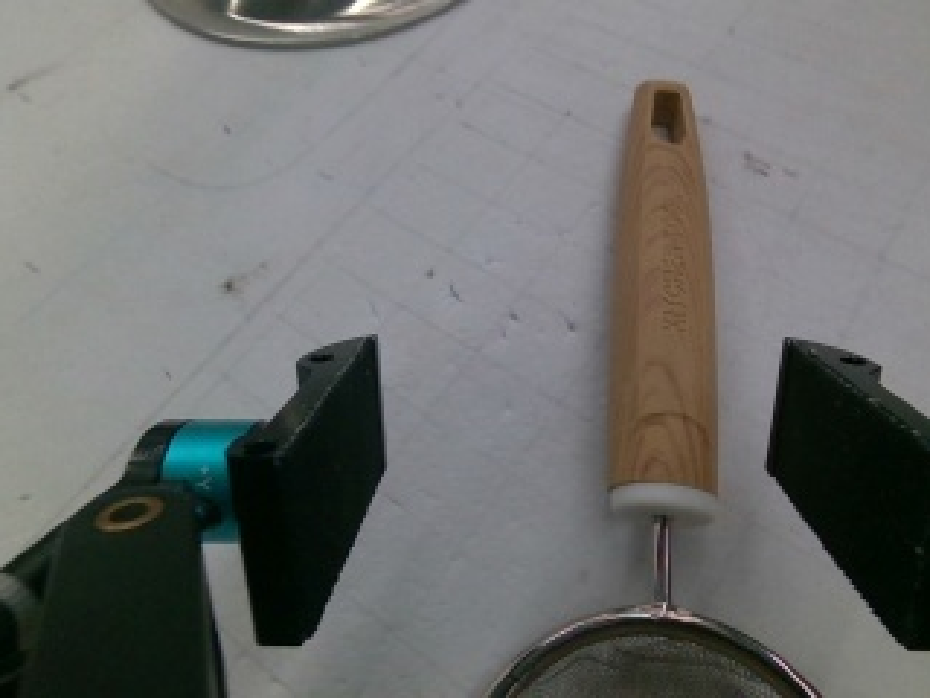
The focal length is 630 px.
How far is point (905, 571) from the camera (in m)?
0.072
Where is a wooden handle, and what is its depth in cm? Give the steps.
Location: (661, 292)
Endpoints: (611, 303), (713, 303)
Apparent span = 713 − 611 = 102 px
Real span ≈ 2.2 cm
Depth = focal length × real span ÷ apparent span = 630 × 2.2 ÷ 102 = 13.6 cm
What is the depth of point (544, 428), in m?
0.143
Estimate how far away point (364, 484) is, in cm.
9.7
